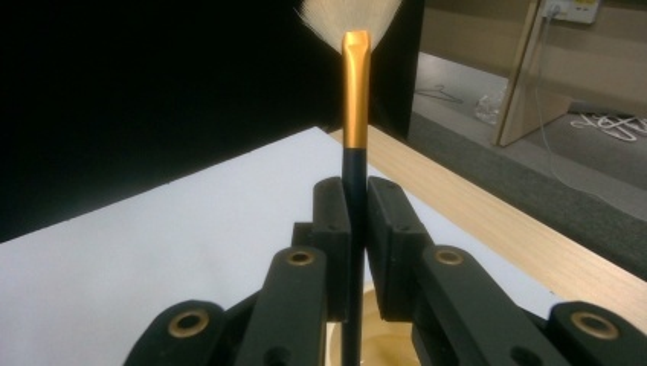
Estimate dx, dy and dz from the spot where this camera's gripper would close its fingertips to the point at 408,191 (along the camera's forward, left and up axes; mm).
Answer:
(334, -106, -5)

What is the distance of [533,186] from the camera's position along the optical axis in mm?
1516

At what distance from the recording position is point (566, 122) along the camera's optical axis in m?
1.83

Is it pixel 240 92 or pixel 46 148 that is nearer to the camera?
pixel 46 148

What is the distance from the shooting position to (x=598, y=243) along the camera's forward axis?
1361 millimetres

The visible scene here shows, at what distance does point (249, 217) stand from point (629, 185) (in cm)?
171.3

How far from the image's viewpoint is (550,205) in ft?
4.85

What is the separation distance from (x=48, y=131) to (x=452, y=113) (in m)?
1.94

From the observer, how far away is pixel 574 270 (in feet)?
1.09

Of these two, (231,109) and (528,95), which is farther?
(528,95)

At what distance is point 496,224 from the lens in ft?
1.28

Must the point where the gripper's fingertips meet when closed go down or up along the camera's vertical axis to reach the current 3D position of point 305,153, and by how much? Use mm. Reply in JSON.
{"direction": "up", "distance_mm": 51}

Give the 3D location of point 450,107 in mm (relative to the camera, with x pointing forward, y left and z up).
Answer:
(2058, -796, 469)

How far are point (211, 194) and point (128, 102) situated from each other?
26.7 centimetres

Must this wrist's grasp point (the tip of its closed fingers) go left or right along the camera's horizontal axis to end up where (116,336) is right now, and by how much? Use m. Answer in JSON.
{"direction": "left", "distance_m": 0.191}

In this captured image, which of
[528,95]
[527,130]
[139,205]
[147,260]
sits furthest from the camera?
[527,130]

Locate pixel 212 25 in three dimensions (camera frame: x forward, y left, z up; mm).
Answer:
(595, 198, 285)

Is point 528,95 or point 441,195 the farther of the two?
point 528,95

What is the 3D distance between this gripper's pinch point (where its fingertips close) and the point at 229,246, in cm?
28.4

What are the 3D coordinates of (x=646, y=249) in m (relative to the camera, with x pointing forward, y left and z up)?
(1.233, -1.208, -0.248)

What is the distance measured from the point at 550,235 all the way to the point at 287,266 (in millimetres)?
407

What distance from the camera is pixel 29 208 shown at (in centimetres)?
53.2

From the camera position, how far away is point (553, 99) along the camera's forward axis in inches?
68.34

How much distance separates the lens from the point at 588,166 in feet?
4.97

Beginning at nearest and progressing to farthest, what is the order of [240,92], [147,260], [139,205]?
[147,260]
[139,205]
[240,92]

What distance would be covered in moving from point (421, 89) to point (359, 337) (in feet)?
7.82

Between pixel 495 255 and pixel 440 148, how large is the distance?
5.455ft
